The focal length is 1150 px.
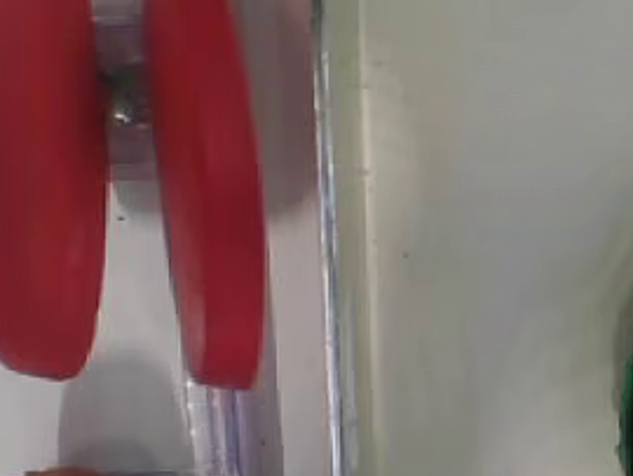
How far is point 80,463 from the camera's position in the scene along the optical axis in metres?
0.288

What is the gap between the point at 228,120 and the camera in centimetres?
16.8

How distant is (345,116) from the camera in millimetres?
251

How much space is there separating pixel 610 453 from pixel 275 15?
5.30 inches

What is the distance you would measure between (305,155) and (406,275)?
38 millimetres

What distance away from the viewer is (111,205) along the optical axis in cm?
26.2

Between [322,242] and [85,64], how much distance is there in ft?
0.234

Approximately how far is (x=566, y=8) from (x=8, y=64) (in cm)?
12.6

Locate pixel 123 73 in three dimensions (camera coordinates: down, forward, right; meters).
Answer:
(-0.035, 0.243, -0.042)

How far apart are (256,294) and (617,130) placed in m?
0.113

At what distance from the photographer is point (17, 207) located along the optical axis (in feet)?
0.564

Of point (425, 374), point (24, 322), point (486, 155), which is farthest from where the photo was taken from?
point (425, 374)

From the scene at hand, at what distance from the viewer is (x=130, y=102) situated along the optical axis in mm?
245

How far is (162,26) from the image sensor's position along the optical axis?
0.600 feet

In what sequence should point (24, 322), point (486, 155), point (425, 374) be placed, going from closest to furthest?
point (24, 322)
point (486, 155)
point (425, 374)

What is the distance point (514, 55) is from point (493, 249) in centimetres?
4.6

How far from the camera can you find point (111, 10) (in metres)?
0.240

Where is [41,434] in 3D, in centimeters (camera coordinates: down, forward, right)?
(4.7, 28.4, -6.6)

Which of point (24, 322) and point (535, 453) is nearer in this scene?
point (24, 322)

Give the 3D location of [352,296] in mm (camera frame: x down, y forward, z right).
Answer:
(13, 269, 8)

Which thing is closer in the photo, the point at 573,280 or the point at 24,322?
the point at 24,322

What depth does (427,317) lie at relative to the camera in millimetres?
273
